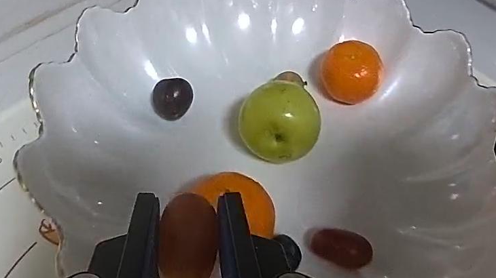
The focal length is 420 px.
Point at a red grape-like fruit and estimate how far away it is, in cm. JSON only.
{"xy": [340, 246], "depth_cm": 19.6}
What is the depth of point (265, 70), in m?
0.309
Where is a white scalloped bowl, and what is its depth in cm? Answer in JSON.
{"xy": [431, 78], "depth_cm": 26.1}
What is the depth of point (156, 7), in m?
0.293
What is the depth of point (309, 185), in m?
0.244
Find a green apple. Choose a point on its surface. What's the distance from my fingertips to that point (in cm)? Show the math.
Where the fingertips would meet: at (186, 207), depth ≈ 13.1 cm
Green apple: at (279, 119), depth ≈ 22.8 cm
Ahead = object depth − fingertip depth = 22.8 − 13.1 = 9.7 cm
Right of the fingertips ≈ 5.1 cm
Down from the fingertips ≈ -2.3 cm
Distance = √(ahead² + right² + down²) = √(9.7² + 5.1² + (-2.3)²) = 11.2 cm
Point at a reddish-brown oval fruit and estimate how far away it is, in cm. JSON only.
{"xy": [187, 249], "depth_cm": 10.7}
